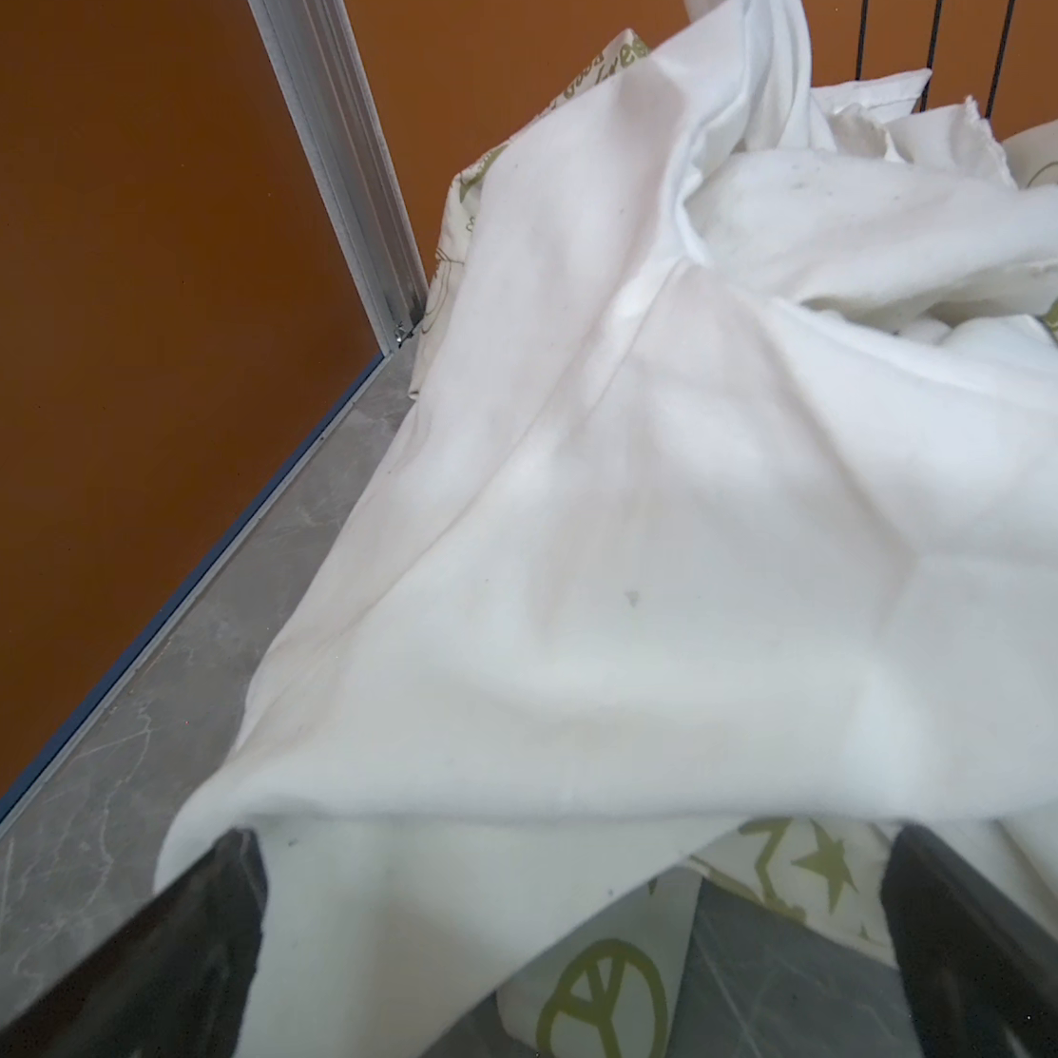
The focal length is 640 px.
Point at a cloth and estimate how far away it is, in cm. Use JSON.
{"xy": [744, 555], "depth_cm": 10.2}
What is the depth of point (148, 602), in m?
0.349
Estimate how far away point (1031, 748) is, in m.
0.089
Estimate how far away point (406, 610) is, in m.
0.125
